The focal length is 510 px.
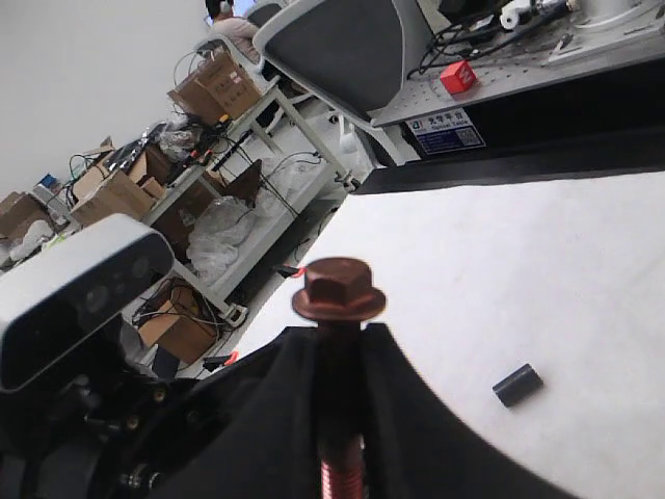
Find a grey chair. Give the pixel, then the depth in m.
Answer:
(333, 43), 1.163 m

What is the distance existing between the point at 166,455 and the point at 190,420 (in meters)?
0.02

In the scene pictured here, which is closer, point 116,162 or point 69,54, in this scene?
point 116,162

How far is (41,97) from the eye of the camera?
3257mm

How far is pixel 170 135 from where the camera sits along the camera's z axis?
8.021 feet

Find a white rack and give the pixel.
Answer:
[313,136]

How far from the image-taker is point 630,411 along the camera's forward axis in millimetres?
330

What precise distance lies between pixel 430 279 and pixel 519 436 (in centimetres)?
21.8

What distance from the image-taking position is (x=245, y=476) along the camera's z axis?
0.228 ft

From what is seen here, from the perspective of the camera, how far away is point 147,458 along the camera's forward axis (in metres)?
0.19

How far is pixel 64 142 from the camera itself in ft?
10.97

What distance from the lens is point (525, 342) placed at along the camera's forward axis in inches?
16.57

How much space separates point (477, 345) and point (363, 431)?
36.7 centimetres

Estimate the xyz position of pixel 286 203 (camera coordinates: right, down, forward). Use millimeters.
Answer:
(-273, -138, 2877)

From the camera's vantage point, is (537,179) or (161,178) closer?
(537,179)

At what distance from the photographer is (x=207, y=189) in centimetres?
301.9

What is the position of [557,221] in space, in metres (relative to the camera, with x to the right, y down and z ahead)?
(0.220, -0.006, 0.503)

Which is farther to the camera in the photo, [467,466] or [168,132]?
[168,132]

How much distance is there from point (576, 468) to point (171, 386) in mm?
260
